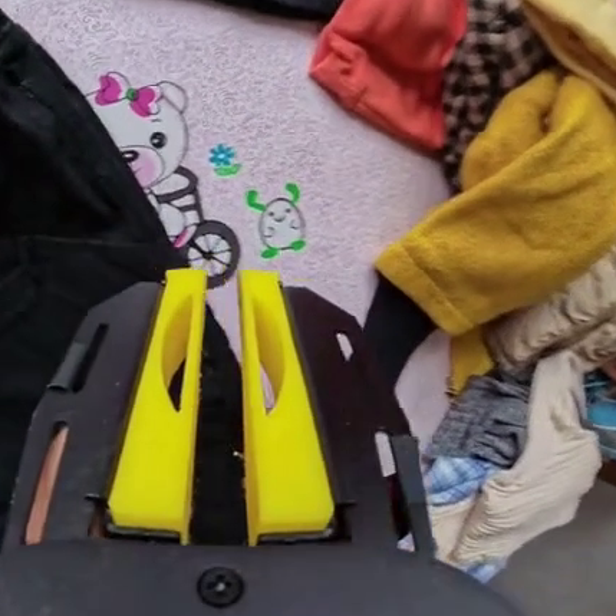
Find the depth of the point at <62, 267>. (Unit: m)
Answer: Around 0.195 meters.
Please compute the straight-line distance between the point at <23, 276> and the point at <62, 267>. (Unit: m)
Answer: Around 0.023 meters.
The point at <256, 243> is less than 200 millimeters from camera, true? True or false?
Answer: False.
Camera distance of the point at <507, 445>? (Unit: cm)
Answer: Around 51.0 centimeters.
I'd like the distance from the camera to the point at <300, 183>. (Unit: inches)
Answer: Around 12.1 inches.
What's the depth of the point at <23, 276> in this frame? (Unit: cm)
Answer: Around 18.0 centimeters.
